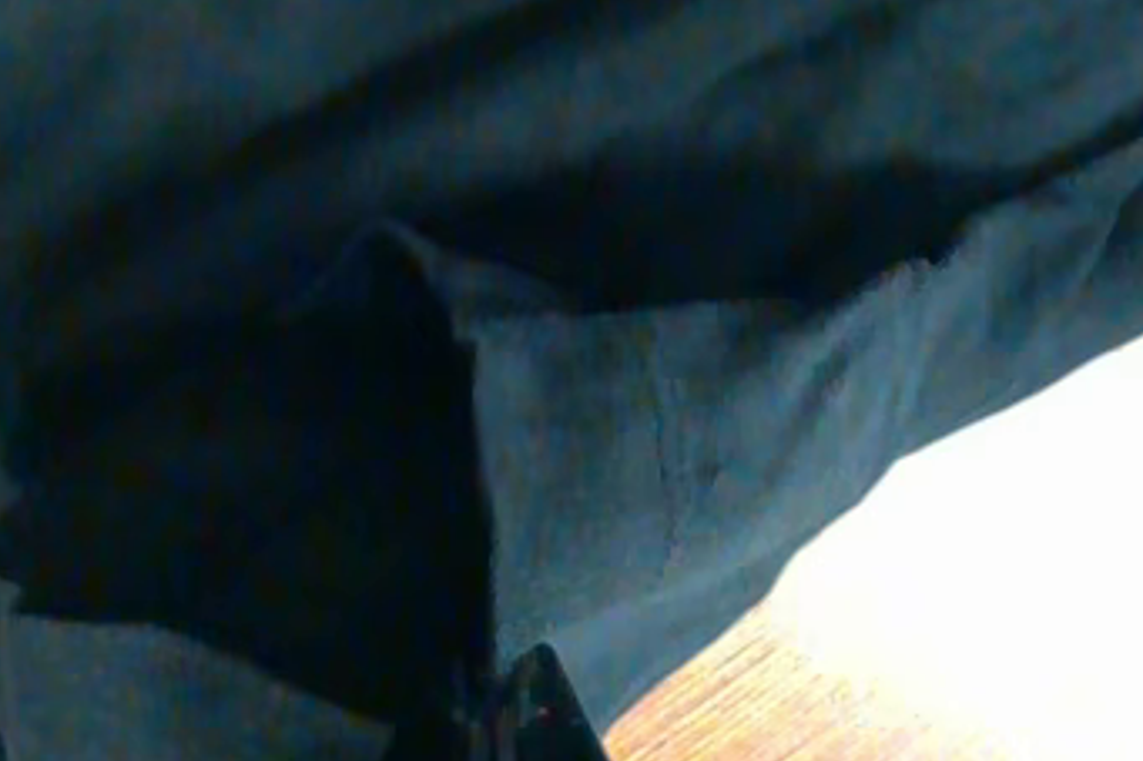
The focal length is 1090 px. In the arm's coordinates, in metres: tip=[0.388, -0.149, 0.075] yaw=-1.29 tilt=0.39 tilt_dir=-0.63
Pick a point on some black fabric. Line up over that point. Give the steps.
Black fabric: at (269, 179)
Where the gripper would land: (351, 438)
Offset right in the image ≈ -0.009 m
Offset up in the image ≈ 0.038 m
Image right, in the arm's axes = (cos(yaw), sin(yaw)) = (cos(-1.29), sin(-1.29)) = (0.277, -0.961)
Image up, in the arm's axes = (-sin(yaw), cos(yaw)) = (0.961, 0.277)
Move = offset right * image right + offset up * image up = -0.009 * (0.277, -0.961) + 0.038 * (0.961, 0.277) = (0.034, 0.019) m
Target = tip + move = (0.388, -0.149) + (0.034, 0.019) = (0.422, -0.130) m
Distance to move = sqrt(0.034^2 + 0.019^2) = 0.039 m
Lined up before moving (within 0.02 m)? 0.039 >= 0.02, so no
